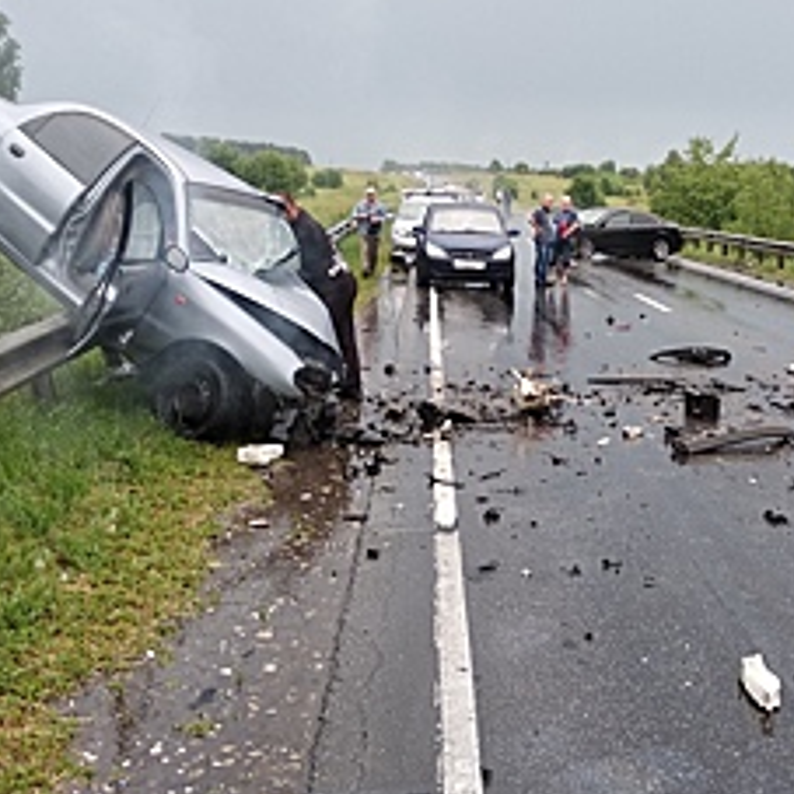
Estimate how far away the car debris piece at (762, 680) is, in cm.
400.4
